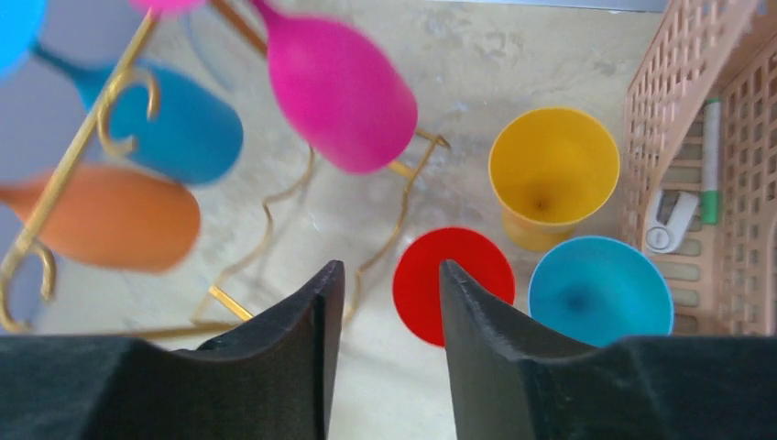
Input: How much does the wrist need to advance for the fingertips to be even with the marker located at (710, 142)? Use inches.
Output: 8.4 inches
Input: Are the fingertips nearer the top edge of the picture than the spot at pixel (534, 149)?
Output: no
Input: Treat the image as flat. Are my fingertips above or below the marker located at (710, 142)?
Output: below
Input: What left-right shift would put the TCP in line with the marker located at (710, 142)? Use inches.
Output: right 11.8 inches
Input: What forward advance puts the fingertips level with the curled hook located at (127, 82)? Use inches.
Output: 2.9 inches
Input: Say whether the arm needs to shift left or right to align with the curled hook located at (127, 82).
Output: left
